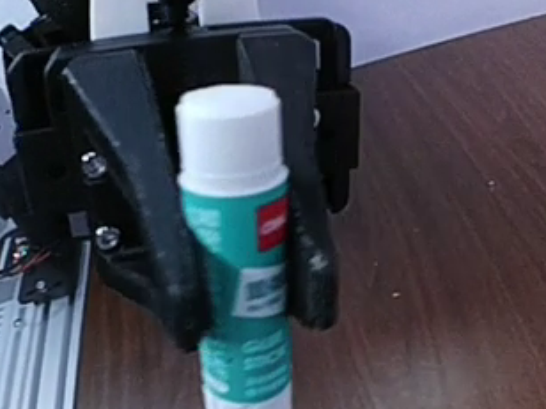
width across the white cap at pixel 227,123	2 cm
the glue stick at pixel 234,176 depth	10 cm
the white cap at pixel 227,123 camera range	10 cm
